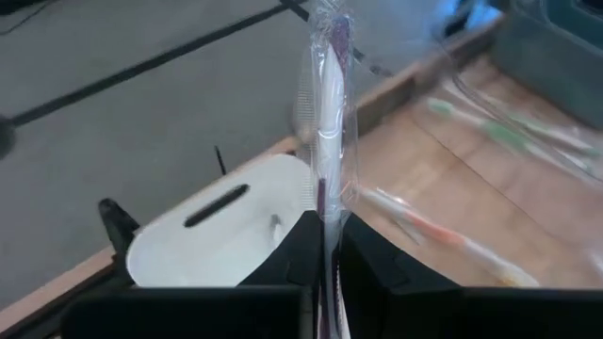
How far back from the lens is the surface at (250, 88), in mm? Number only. 1576
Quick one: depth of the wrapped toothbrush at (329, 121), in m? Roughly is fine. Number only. 0.10
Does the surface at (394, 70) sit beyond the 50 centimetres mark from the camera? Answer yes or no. no
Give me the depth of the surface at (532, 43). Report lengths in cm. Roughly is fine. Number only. 38
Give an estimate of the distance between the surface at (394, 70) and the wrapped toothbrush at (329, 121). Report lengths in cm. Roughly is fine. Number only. 31
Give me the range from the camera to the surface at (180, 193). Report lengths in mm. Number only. 1276
